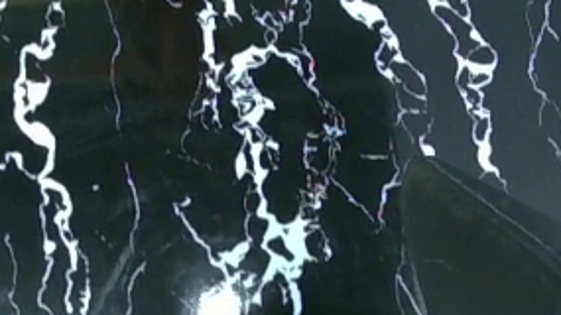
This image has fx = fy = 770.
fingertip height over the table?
Approximately 318 mm
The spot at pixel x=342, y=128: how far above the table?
Approximately 0 mm
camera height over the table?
Approximately 466 mm
